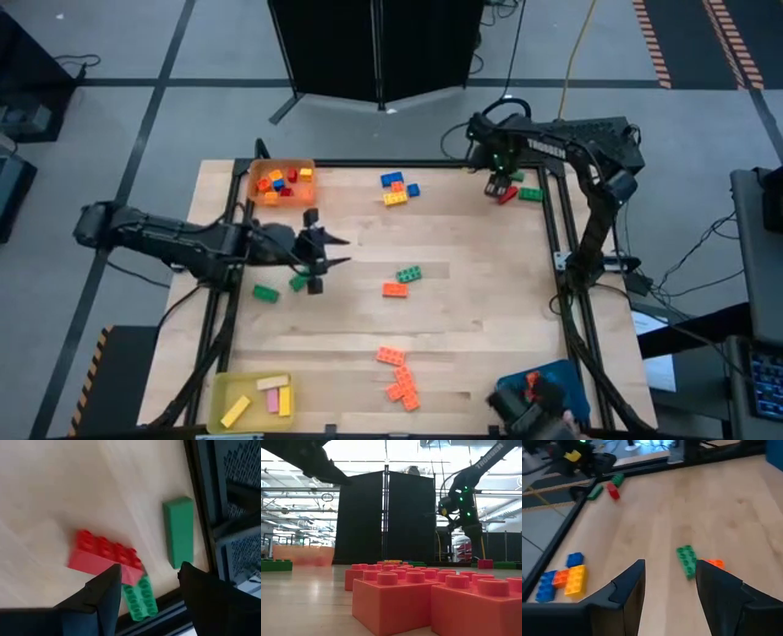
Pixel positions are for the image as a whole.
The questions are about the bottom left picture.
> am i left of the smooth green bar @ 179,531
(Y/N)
Y
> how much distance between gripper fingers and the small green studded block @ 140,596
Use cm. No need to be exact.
9 centimetres
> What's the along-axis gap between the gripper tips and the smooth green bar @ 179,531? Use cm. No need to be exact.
6 centimetres
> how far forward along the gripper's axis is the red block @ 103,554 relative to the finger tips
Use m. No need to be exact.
0.03 metres
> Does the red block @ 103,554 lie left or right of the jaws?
Left
